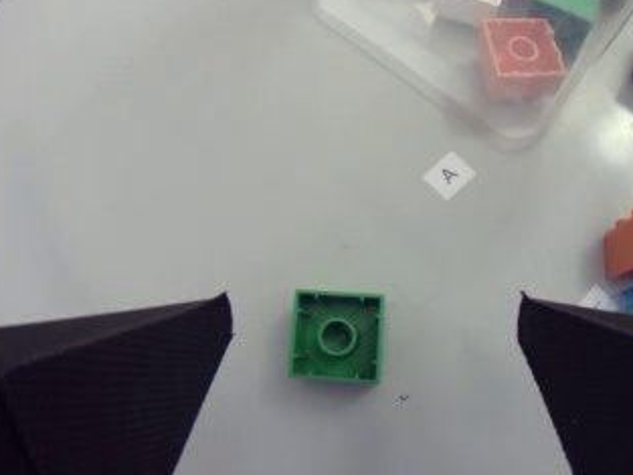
How far do you reckon the surface at <265, 1> is from the surface at <124, 138> (centimeters)? Just the number. 10.8
Between the surface at <83, 1> and the surface at <498, 356>, which is at greater depth? surface at <83, 1>
Is the surface at <478, 269> or the surface at <265, 1> the nearer one? surface at <478, 269>
